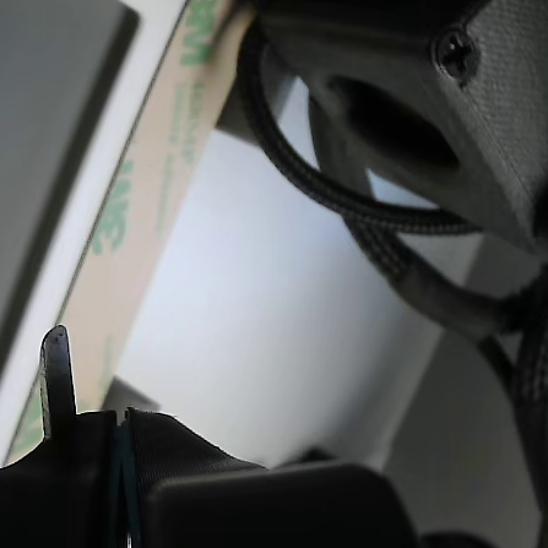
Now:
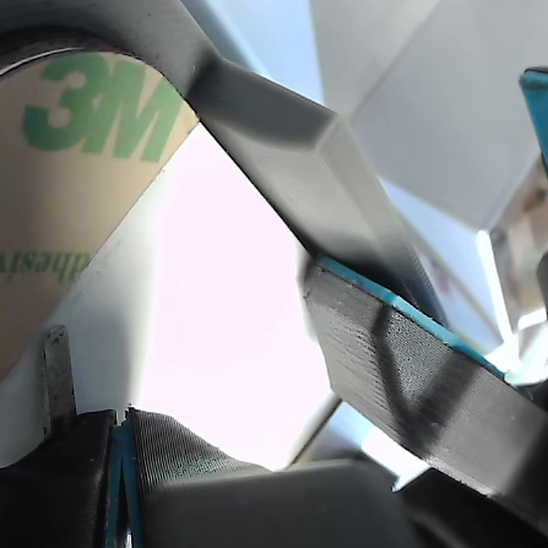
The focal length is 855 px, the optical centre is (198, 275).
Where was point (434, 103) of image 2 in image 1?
out of view
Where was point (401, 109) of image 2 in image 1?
out of view
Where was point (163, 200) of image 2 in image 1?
out of view
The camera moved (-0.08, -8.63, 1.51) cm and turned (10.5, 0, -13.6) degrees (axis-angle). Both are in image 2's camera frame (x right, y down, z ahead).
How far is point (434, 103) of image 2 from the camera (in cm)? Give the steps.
In image 1: out of view, so can't triangulate
Depth by eye ≈ 32.5 cm
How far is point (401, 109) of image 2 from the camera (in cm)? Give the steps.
In image 1: out of view, so can't triangulate
Depth by eye ≈ 33.0 cm
